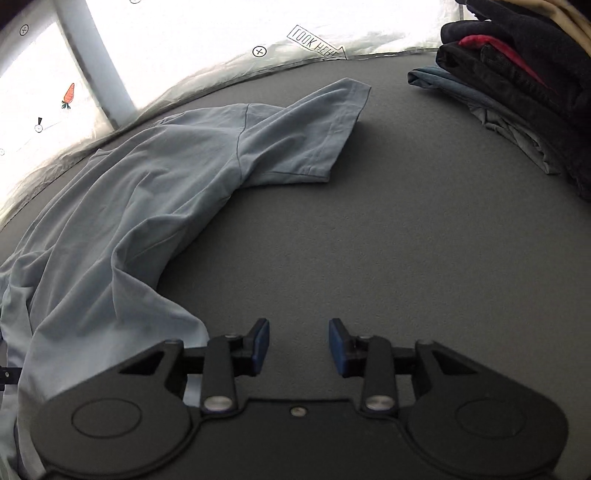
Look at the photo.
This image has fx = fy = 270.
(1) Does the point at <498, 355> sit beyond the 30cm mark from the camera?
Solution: No.
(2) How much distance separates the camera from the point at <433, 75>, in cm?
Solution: 30.6cm.
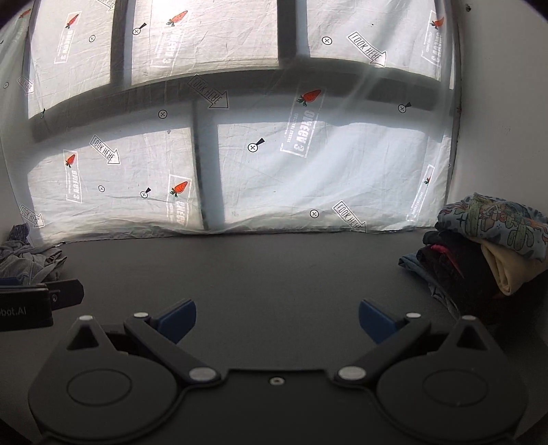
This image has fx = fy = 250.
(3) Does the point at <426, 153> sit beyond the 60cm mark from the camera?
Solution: Yes.
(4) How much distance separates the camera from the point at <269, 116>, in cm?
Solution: 66.9cm.
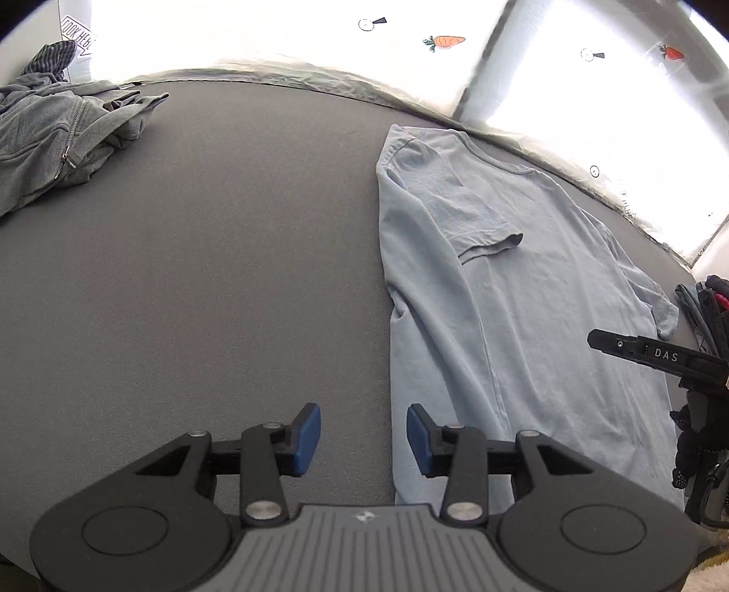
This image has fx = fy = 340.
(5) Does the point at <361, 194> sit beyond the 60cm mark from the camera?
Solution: No.
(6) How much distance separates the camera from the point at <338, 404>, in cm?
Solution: 23.1cm.
